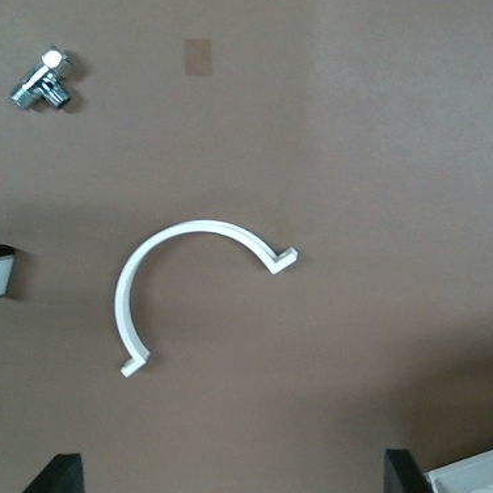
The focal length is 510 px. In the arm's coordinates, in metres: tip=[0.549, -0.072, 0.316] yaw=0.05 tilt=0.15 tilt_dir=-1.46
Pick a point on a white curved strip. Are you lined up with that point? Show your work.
White curved strip: pixel (274, 262)
Going straight down, the gripper lands at: (254, 256)
Error right in the picture: about 0.019 m
Error up in the picture: about -0.002 m
Picture right, in the arm's axes = (cos(yaw), sin(yaw)) = (cos(0.05), sin(0.05)) = (0.999, 0.050)
Picture up, in the arm's axes = (-sin(yaw), cos(yaw)) = (-0.050, 0.999)
Move = error right * picture right + error up * picture up = 0.019 * (0.999, 0.050) + (-0.002) * (-0.050, 0.999) = (0.019, -0.001) m
Goal = tip + move = (0.549, -0.072) + (0.019, -0.001) = (0.568, -0.073) m
Distance to move = sqrt(0.019^2 + (-0.001)^2) = 0.019 m
Lined up (within 0.02 m)? 0.019 < 0.02, so yes
